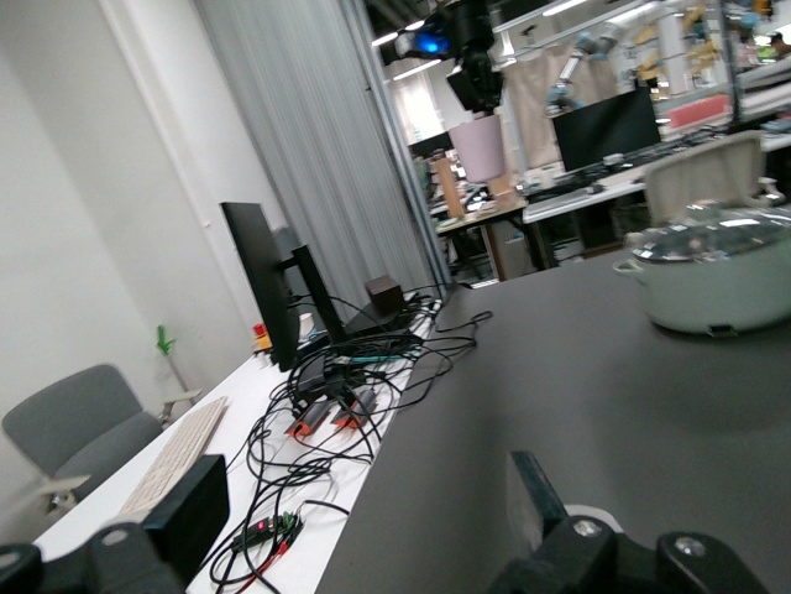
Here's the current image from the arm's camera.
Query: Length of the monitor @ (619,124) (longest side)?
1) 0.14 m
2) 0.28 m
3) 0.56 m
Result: 3
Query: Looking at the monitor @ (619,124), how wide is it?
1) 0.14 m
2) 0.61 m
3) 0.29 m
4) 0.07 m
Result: 3
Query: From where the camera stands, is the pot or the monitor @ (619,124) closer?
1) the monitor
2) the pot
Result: 2
